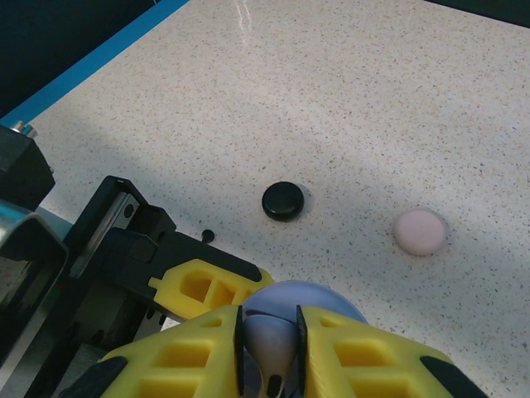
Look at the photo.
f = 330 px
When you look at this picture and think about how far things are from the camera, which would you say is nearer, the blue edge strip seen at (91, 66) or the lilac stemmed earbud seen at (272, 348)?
The lilac stemmed earbud is in front.
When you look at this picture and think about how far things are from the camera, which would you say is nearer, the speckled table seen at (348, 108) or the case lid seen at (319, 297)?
The case lid is in front.
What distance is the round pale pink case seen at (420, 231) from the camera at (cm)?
Close to 32.8 cm.
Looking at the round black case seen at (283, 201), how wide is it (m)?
About 0.048 m across.
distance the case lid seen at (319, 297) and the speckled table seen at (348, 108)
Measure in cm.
~39.1 cm
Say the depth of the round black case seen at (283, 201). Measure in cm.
Maybe 36.9 cm.
